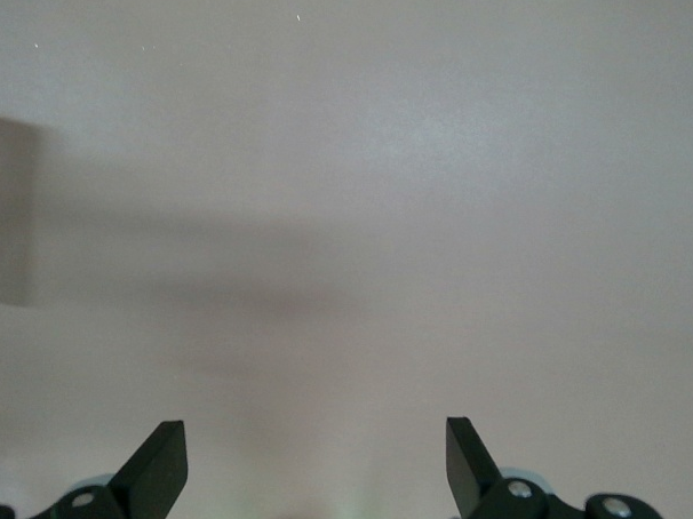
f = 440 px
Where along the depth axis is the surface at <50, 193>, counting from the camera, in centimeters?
Around 58.5 centimeters.
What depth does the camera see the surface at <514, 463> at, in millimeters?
I'd say 645 millimeters.
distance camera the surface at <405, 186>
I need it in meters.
The surface at <405, 186> sits about 0.571 meters away.
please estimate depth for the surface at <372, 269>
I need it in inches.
Somewhere near 23.4 inches.
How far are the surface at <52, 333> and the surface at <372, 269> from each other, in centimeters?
Close to 46.6 centimeters.
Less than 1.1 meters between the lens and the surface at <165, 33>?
Yep.
